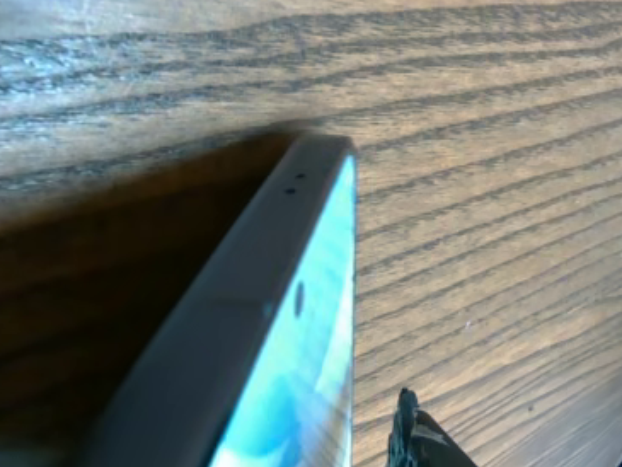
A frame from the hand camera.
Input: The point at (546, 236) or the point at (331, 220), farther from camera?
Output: the point at (546, 236)
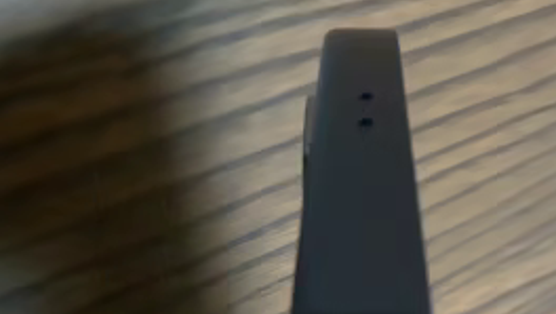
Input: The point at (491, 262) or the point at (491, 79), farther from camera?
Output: the point at (491, 262)
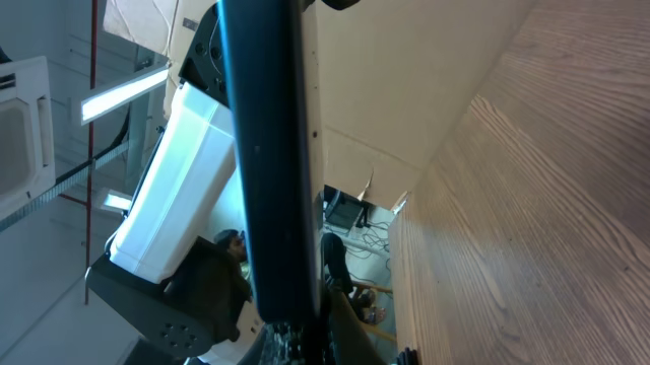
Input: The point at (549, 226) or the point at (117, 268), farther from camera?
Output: the point at (549, 226)
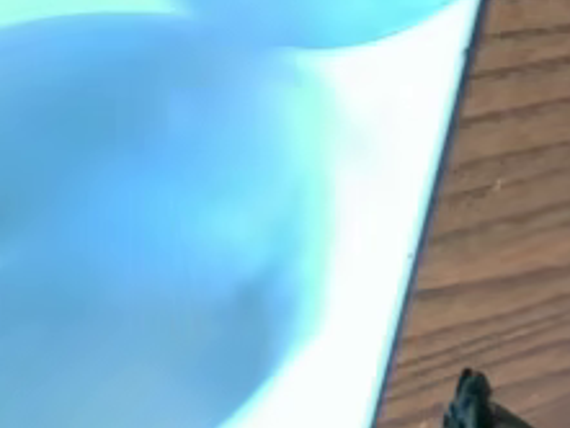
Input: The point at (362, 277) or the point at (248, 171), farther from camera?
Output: the point at (362, 277)
